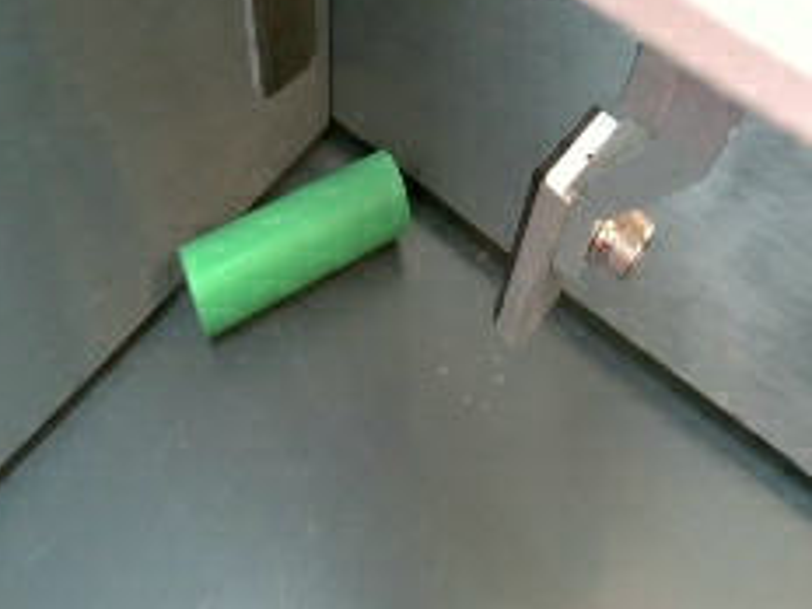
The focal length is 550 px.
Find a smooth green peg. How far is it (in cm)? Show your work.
Pixel: (295, 243)
Edge pixels: (189, 295), (405, 187)
Span in the image = sqrt((405 - 189)**2 + (295 - 187)**2) = 241 px
Actual span ~ 10.0 cm
Depth = focal length * actual span / span in the image = 550 * 10.0 / 241 = 22.8 cm
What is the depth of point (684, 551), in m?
0.206
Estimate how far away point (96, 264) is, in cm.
22.8
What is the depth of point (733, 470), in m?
0.220
